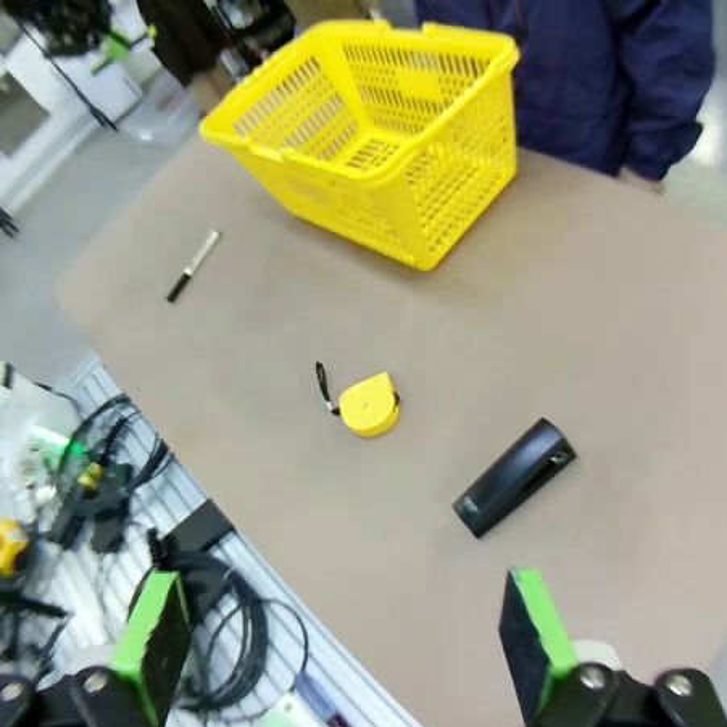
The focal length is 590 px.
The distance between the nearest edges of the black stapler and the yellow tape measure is 12 cm.
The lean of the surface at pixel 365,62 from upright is 8°.
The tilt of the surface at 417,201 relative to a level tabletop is 79°.
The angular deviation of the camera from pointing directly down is 39°.
